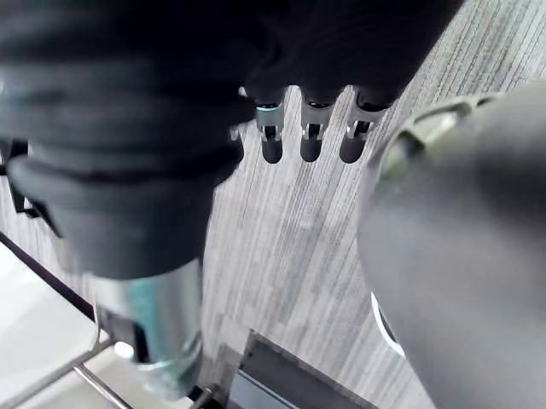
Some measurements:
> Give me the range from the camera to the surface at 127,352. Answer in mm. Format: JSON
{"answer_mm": 77}
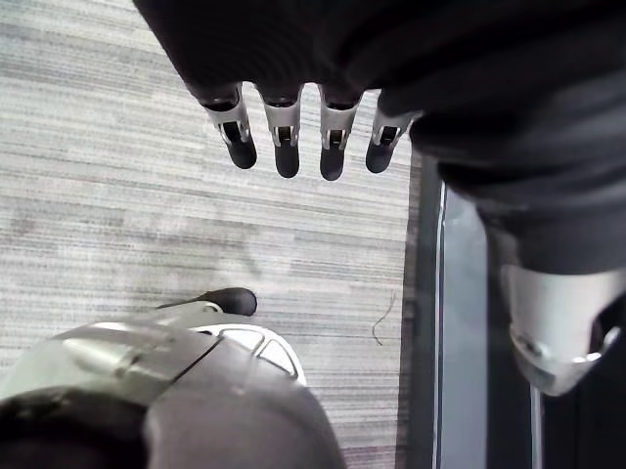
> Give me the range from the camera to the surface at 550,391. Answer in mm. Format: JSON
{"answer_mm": 109}
